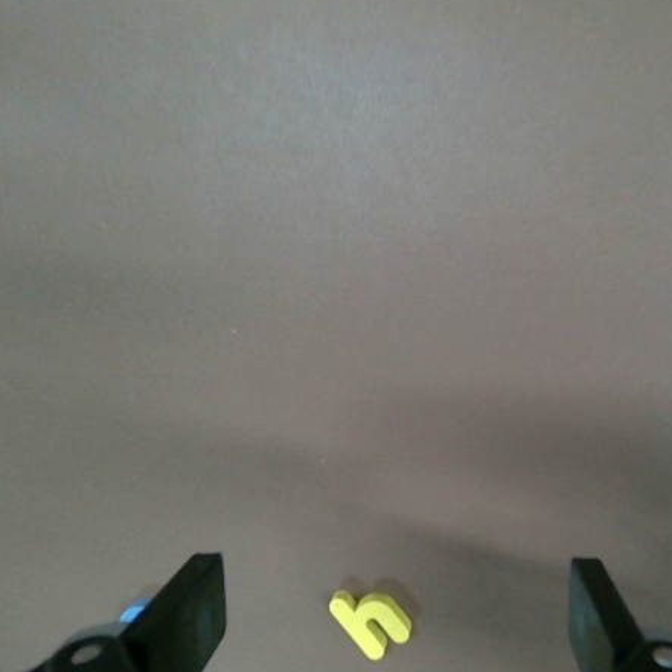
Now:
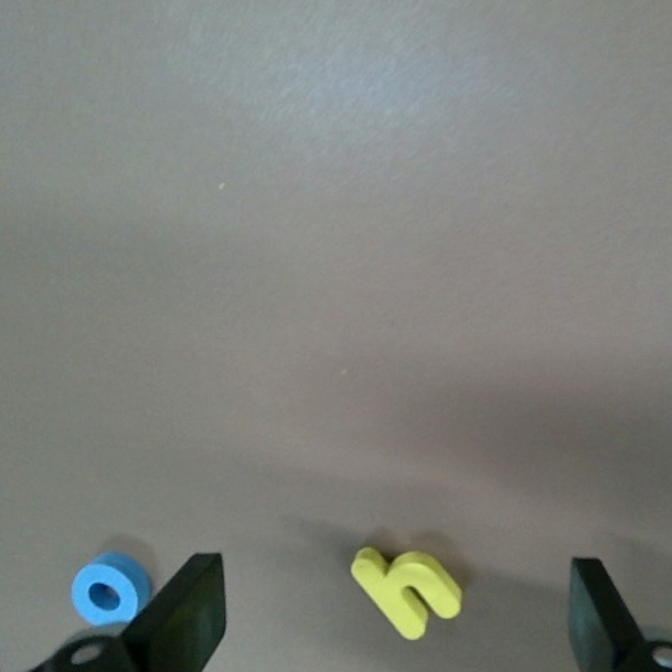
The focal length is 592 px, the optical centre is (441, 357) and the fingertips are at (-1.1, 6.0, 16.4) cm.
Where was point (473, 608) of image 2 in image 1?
[422, 635]
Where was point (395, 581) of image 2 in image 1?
[361, 615]
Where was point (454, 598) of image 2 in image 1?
[405, 627]
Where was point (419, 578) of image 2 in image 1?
[379, 612]
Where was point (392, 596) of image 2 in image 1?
[359, 626]
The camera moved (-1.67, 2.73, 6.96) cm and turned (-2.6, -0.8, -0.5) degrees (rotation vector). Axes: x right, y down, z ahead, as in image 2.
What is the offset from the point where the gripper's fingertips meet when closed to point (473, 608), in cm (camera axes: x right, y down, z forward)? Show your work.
In image 1: (422, 635)
Lens distortion: small
Corrected for the turn = (422, 635) rotated by (2.6, 0.8, 0.5) degrees = (428, 603)
Disparity in x = 428 - 473 = -45 px
Pixels from centre = 428 - 441 = -13 px
Depth = (focal length * move right - pixels from centre * move ahead) / disparity = (592 * (-1.67) - (-13) * 6.96) / (-45) = (-988.64 - (-90.48)) / (-45) = -898.16 / (-45) = 20.0 cm
Right of the camera = (x - centre x) * depth / focal length = (473 - 441) * 20.0 / 592 = 1.1 cm
Down from the camera = (y - centre y) * depth / focal length = (608 - 357) * 20.0 / 592 = 8.5 cm
Offset = (right, down, depth) - fingertips = (1.1, 8.5, 20.0) - (-1.1, 6.0, 16.4) = (2.2, 2.5, 3.6) cm
Would the fingertips close on that exact spot? no
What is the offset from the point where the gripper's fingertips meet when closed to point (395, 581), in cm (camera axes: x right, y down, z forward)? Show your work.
In image 1: (361, 615)
Lens distortion: small
Corrected for the turn = (361, 615) rotated by (2.6, 0.8, 0.5) degrees = (369, 583)
Disparity in x = 369 - 395 = -26 px
Pixels from centre = 369 - 441 = -72 px
Depth = (focal length * move right - pixels from centre * move ahead) / disparity = (592 * (-1.67) - (-72) * 6.96) / (-26) = (-988.64 - (-501.12)) / (-26) = -487.52 / (-26) = 18.8 cm
Right of the camera = (x - centre x) * depth / focal length = (395 - 441) * 18.8 / 592 = -1.5 cm
Down from the camera = (y - centre y) * depth / focal length = (581 - 357) * 18.8 / 592 = 7.1 cm
Offset = (right, down, depth) - fingertips = (-1.5, 7.1, 18.8) - (-1.1, 6.0, 16.4) = (-0.4, 1.1, 2.4) cm
Would the fingertips close on that exact spot? no
